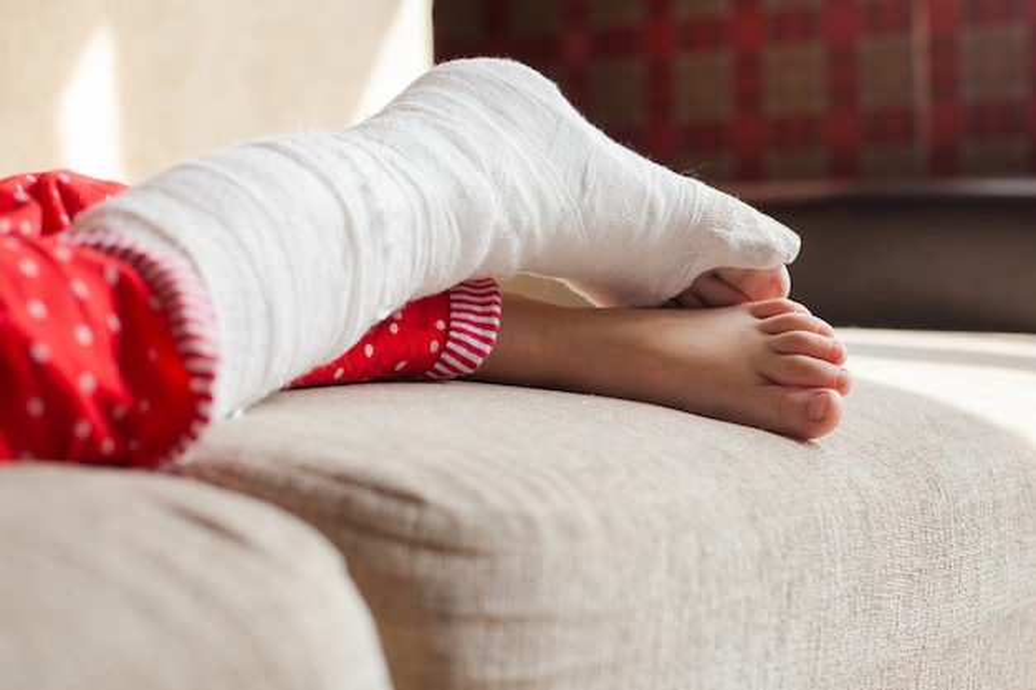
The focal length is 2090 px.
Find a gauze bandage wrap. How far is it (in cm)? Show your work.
Pixel: (424, 219)
Endpoints: (76, 224), (786, 229)
Span in the image = sqrt((786 - 76)^2 + (229 - 224)^2) = 710 px
Real span ≈ 31.0 cm
Depth = focal length * real span / span in the image = 2090 * 31.0 / 710 = 91.3 cm
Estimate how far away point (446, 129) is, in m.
0.941
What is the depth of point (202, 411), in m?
0.757
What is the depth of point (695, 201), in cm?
103.5
